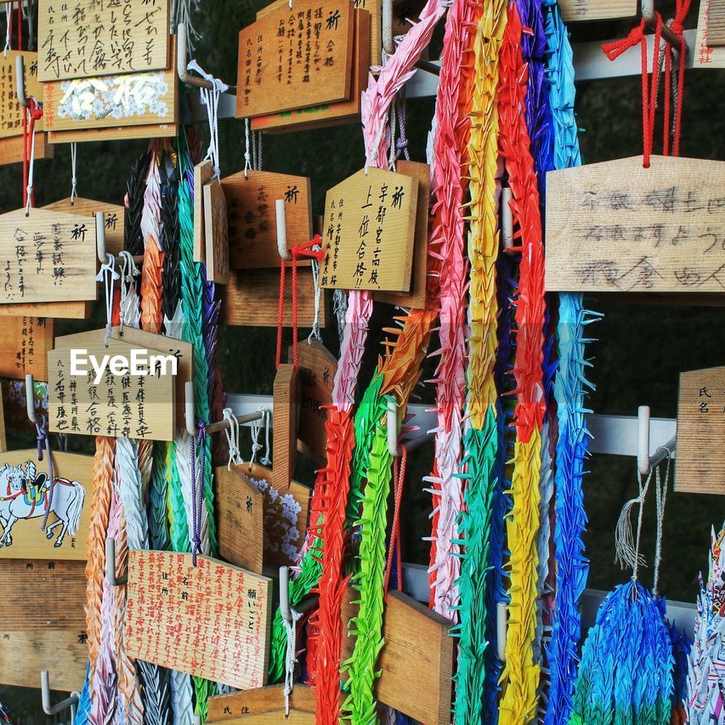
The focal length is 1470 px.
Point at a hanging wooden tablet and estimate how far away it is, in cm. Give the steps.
Position in the image: (198, 616)
Endpoints: (128, 580), (266, 654)
Apparent size = sqrt((266 - 128)**2 + (654 - 580)**2) = 157 px
Actual size ~ 15.0 cm
Distance = focal length * actual size / apparent size = 1470 * 15.0 / 157 = 140.4 cm
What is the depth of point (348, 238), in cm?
128.2
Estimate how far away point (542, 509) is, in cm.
125.3
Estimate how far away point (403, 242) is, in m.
1.238
